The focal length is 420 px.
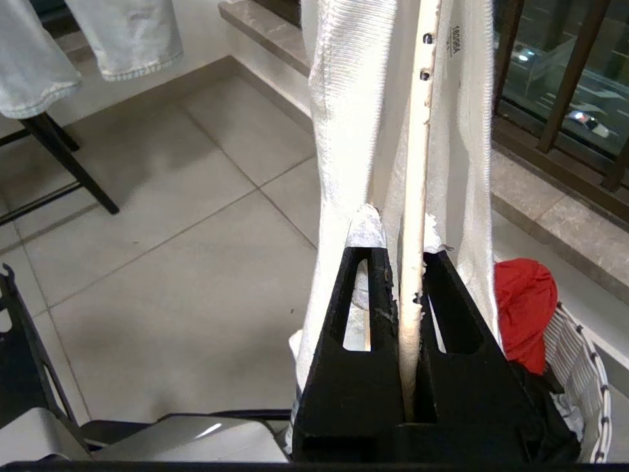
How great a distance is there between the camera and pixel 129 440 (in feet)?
2.18

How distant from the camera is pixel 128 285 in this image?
1.19 meters

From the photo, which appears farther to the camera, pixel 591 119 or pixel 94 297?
pixel 94 297

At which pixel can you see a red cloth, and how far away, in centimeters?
[523, 307], 52.9 centimeters

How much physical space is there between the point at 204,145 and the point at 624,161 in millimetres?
1197

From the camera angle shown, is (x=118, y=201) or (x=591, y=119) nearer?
(x=591, y=119)

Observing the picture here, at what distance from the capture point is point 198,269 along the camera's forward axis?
1.17m

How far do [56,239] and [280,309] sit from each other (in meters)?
0.77

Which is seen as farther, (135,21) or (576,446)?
(135,21)

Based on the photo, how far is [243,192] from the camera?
1.29m

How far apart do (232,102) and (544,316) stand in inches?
51.19

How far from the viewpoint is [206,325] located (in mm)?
1068

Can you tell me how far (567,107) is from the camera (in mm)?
666

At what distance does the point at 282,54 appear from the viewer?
1.17 metres

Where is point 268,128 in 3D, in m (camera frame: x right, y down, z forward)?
(-0.147, -0.355, 1.419)

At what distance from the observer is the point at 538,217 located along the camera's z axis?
28.36 inches

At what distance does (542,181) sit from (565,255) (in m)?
0.15

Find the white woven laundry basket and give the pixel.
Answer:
(579, 374)

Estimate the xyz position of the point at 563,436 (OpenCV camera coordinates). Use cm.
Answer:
(29.5, 23.9, 47.2)
